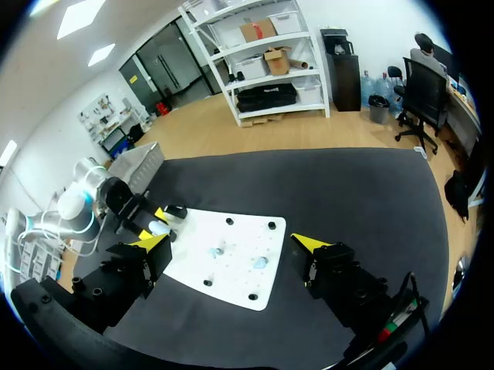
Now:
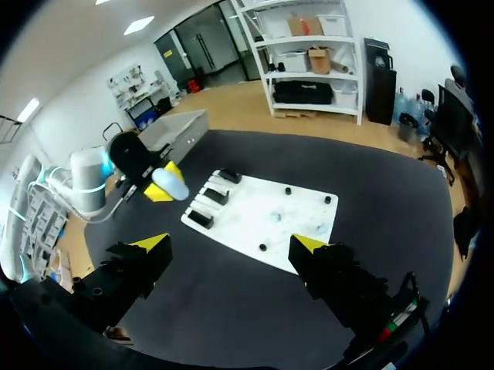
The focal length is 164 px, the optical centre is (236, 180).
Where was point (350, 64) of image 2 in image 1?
[310, 58]
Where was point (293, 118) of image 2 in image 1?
[260, 124]
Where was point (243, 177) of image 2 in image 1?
[189, 211]
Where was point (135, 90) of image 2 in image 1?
[106, 121]
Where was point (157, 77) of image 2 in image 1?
[126, 105]
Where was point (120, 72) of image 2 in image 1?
[89, 104]
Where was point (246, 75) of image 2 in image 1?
[211, 89]
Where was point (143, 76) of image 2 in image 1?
[111, 106]
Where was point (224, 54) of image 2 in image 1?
[187, 71]
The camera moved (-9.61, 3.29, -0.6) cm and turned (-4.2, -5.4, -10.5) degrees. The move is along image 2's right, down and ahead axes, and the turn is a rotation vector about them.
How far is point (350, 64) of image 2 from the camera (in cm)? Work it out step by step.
Same point in image 1: (310, 58)
Lens distortion: too large to triangulate
Estimated depth: about 118.2 cm
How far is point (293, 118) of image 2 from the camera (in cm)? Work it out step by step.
Same point in image 1: (260, 124)
Lens distortion: too large to triangulate
Estimated depth: about 183.5 cm
